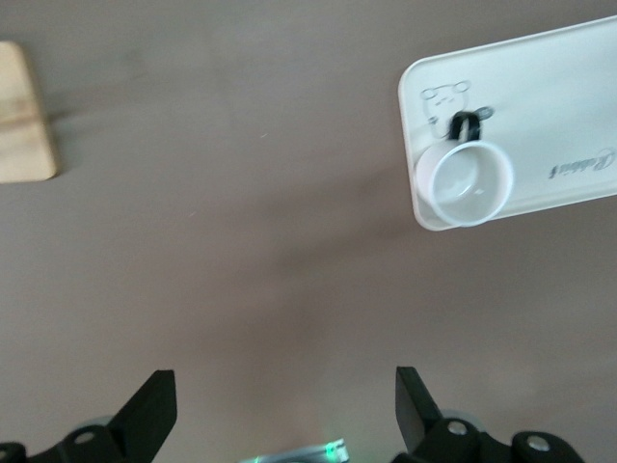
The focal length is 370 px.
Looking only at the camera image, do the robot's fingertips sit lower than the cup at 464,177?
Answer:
yes
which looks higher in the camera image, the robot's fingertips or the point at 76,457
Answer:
the robot's fingertips
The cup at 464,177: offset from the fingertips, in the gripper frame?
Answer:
right 21.4 centimetres, up 11.0 centimetres, forward 34.6 centimetres
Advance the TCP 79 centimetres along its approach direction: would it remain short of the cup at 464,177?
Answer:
no
